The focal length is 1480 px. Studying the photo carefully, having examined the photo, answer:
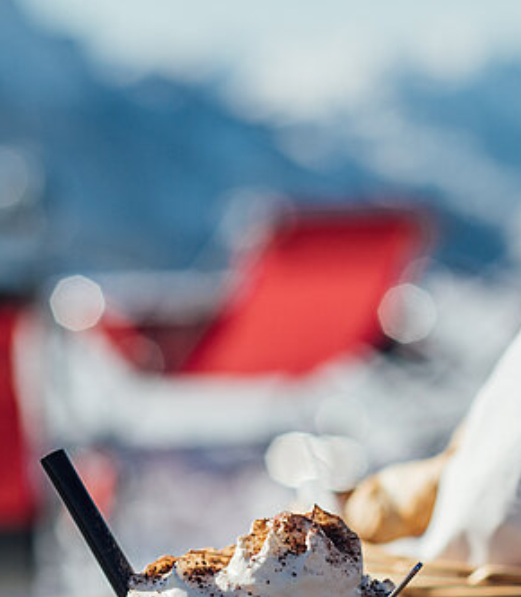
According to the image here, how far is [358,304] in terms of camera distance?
12.7 feet

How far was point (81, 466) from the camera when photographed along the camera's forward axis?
3158mm

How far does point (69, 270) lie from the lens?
441 inches

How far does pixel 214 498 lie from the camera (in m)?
4.24

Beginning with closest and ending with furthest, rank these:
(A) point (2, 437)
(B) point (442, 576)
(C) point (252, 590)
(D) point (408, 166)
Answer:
(C) point (252, 590) → (B) point (442, 576) → (A) point (2, 437) → (D) point (408, 166)

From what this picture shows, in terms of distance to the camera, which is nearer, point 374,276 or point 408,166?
point 374,276

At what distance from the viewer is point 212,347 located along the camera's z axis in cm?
405

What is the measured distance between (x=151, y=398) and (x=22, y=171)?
89 cm

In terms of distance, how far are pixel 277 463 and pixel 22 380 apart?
592 millimetres

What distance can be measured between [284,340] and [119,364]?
3.34 feet

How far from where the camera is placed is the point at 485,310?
27.6 feet

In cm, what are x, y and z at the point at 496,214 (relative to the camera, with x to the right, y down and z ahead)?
(390, -137, 2473)

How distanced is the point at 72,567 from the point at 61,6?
28.3 metres

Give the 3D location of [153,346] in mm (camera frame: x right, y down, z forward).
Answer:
(-327, 145, 4523)

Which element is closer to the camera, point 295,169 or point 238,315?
point 238,315

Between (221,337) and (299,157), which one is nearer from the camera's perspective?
(221,337)

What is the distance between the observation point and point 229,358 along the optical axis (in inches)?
154

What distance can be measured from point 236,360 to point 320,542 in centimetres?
339

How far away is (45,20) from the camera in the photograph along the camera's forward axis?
1000 inches

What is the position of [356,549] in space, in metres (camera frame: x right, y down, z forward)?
(0.03, 0.08, 0.50)

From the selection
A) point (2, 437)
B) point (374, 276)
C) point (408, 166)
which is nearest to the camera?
point (2, 437)

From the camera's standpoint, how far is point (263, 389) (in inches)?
153

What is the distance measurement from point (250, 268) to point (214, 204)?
62.8ft
